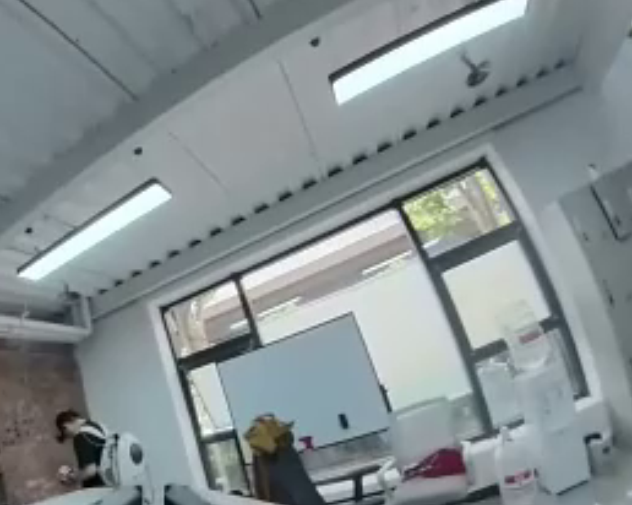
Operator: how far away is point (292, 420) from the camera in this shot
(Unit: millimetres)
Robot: 2675 mm
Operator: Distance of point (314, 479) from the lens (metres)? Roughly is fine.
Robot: 3.09 m
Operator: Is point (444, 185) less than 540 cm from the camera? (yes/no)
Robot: yes
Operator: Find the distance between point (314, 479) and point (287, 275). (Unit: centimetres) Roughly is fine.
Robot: 189 cm
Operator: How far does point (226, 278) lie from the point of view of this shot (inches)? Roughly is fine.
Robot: 146 in
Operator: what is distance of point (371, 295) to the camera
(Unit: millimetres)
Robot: 3498 mm
